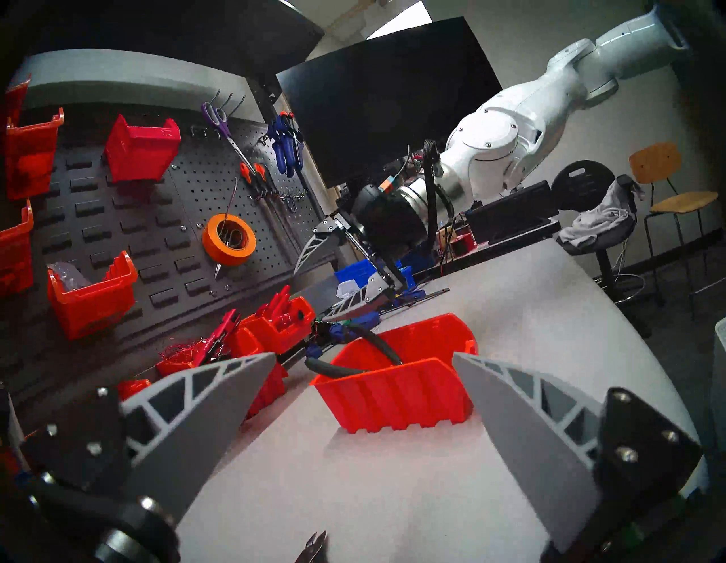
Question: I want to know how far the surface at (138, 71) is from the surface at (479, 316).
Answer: 112.0 cm.

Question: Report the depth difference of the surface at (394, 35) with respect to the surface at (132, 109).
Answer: 18.7 cm.

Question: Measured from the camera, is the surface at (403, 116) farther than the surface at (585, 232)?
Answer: No.

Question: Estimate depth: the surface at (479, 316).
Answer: 45.7 cm.

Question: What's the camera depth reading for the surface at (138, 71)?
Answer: 62.2 cm.

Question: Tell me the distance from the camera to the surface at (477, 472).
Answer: 18.2 cm.

